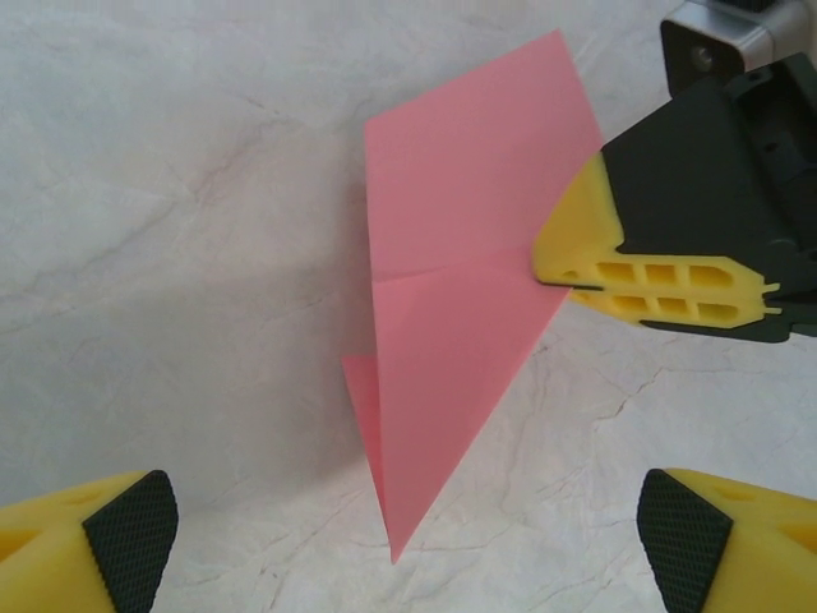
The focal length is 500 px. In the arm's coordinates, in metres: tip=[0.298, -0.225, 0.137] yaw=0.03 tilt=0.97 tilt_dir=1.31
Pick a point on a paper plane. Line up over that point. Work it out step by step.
Paper plane: pixel (460, 319)
Spot straight below the gripper: (286, 529)
Gap right in the picture: about 0.041 m
Gap up in the picture: about 0.064 m
Picture right, in the arm's axes = (cos(yaw), sin(yaw)) = (cos(0.03), sin(0.03)) = (1.000, 0.030)
Picture up, in the arm's axes = (-sin(yaw), cos(yaw)) = (-0.030, 1.000)
Move = gap right * picture right + gap up * picture up = 0.041 * (1.000, 0.030) + 0.064 * (-0.030, 1.000) = (0.039, 0.065) m
Goal = tip + move = (0.298, -0.225) + (0.039, 0.065) = (0.337, -0.160) m
Distance to move = sqrt(0.039^2 + 0.065^2) = 0.076 m
Lined up before the move (within 0.02 m)? 0.076 >= 0.02, so no
